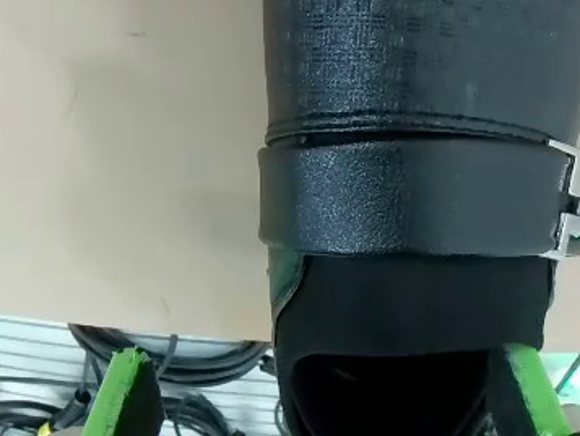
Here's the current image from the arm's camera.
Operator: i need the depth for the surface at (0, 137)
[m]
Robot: 0.204 m.
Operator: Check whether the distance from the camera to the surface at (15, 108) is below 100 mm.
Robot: No.
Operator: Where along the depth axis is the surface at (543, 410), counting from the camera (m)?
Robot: About 0.098 m.
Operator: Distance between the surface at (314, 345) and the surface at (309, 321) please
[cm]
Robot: Approximately 0.5 cm.
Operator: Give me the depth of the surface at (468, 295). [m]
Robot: Around 0.112 m.
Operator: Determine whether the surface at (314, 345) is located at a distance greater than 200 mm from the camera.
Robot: No.
